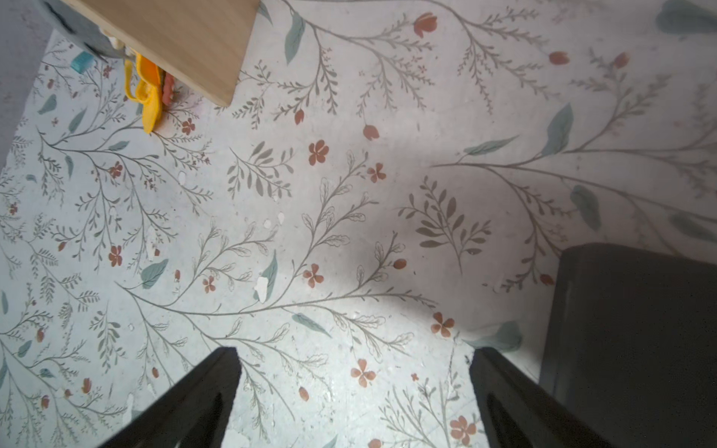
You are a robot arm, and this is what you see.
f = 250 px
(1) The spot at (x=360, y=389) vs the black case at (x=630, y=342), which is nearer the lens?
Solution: The black case at (x=630, y=342)
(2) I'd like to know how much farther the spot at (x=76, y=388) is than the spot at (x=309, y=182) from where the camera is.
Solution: 4.3 centimeters
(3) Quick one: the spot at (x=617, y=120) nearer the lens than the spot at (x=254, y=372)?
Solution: Yes
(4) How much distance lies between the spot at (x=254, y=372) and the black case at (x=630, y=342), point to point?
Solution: 20.1 centimeters
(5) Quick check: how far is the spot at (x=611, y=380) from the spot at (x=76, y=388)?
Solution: 37.6 centimeters
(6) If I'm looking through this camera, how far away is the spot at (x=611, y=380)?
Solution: 10.7 centimeters
